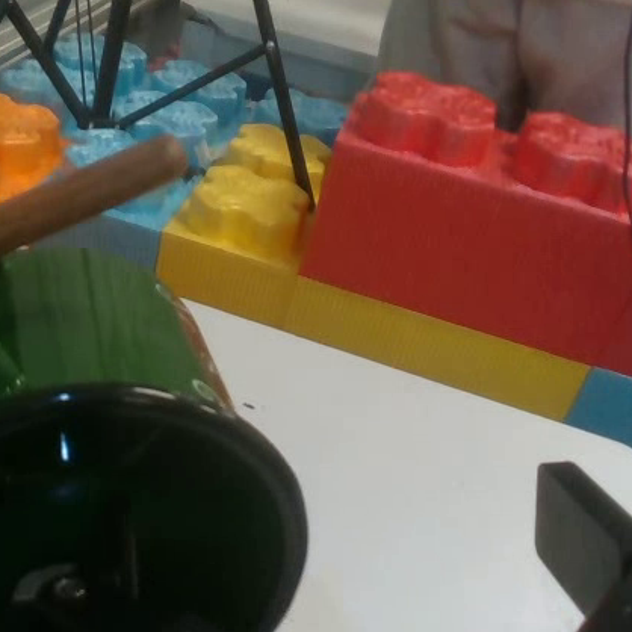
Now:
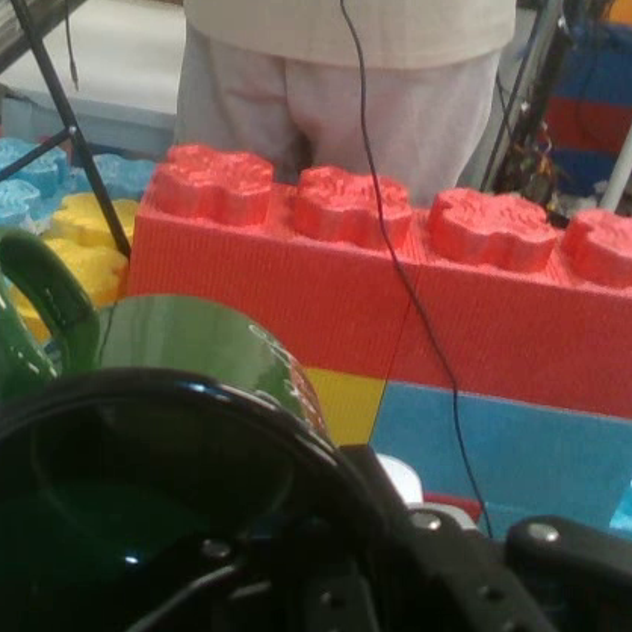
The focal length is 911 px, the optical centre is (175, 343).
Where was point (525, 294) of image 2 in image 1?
out of view
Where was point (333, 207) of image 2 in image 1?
[566, 155]
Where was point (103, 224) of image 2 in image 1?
[284, 156]
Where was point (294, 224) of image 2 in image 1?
[513, 172]
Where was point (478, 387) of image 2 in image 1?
out of view
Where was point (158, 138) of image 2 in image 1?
[344, 78]
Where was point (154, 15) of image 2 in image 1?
out of view
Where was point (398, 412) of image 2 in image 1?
[599, 402]
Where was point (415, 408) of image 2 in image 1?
[619, 401]
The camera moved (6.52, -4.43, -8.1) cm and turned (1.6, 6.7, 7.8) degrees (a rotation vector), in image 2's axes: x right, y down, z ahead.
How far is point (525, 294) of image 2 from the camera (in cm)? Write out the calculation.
Same point in image 1: out of view, so can't triangulate
Depth by eye ≈ 96.6 cm
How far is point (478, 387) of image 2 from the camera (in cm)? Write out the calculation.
Same point in image 1: out of view, so can't triangulate
Depth by eye ≈ 103.2 cm
